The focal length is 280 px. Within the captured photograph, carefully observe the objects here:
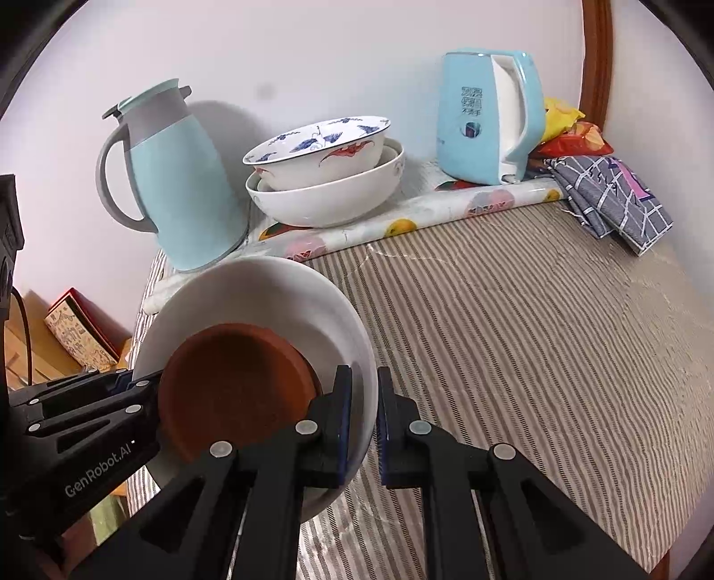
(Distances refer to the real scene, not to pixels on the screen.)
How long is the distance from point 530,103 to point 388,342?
0.30 m

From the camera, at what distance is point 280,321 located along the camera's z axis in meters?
0.14

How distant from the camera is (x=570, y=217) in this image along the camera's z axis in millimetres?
301

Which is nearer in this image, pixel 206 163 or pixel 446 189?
pixel 206 163

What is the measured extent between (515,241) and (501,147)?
0.13m

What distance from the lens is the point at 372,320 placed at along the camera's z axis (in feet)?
0.80

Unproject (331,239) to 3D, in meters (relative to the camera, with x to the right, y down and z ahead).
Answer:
(-0.032, -0.068, 0.282)

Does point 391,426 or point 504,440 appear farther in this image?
point 504,440

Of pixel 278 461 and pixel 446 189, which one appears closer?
pixel 278 461

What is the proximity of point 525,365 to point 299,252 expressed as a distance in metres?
0.24

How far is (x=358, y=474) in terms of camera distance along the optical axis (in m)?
0.17

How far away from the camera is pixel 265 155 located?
1.010 feet

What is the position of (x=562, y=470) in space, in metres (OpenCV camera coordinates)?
(0.154, 0.129, 0.140)

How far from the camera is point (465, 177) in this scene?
347mm

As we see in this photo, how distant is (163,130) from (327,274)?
24.5 centimetres

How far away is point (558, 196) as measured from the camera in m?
0.31

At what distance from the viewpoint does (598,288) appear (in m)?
0.23
